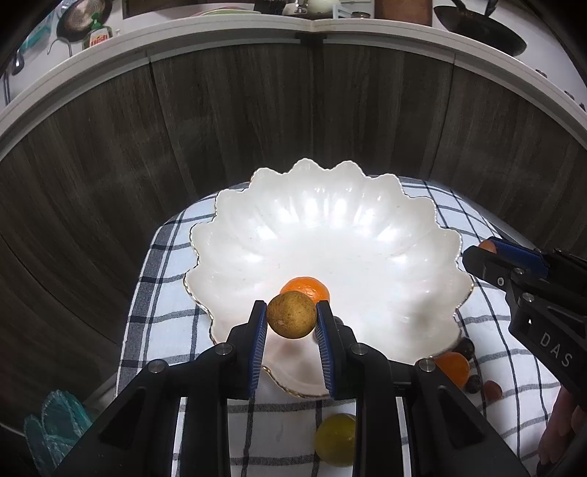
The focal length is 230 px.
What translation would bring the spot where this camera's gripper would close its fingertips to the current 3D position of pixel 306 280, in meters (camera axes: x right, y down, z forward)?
(0.015, -0.008, 0.068)

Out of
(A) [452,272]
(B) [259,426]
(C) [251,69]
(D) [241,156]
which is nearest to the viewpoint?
(B) [259,426]

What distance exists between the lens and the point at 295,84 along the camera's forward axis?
492 mm

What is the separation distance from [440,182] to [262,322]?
57.1 cm

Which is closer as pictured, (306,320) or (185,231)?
(306,320)

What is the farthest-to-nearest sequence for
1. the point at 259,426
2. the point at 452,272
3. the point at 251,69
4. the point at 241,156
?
the point at 241,156, the point at 251,69, the point at 452,272, the point at 259,426

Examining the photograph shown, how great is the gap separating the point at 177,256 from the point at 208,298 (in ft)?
0.44

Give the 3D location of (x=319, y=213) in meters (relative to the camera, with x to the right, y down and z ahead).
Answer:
(0.040, -0.049, 0.302)

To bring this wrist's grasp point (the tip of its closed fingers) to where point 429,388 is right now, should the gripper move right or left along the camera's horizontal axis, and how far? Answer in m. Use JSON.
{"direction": "right", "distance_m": 0.044}

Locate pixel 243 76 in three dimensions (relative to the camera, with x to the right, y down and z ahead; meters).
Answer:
(-0.102, -0.380, 0.379)

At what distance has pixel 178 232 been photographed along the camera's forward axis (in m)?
0.31

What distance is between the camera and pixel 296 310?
0.340ft

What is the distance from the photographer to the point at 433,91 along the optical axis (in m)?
0.33

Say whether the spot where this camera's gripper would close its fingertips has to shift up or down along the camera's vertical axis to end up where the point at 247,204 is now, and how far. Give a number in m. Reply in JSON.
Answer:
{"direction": "up", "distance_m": 0.091}

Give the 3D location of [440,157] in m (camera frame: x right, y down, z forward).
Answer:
(0.363, -0.222, 0.420)

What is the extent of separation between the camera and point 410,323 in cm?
19.2

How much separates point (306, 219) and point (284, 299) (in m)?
0.20

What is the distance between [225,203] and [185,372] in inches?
8.33

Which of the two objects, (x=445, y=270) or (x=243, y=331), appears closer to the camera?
(x=243, y=331)

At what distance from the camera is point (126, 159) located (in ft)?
0.99

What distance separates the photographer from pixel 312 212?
0.30 meters

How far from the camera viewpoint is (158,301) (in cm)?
23.1

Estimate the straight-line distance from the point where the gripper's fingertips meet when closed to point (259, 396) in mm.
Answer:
107

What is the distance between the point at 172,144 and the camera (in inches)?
14.22

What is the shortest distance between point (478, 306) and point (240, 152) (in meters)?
0.56

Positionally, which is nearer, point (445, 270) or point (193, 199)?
point (445, 270)

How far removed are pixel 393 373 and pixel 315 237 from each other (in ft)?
0.76
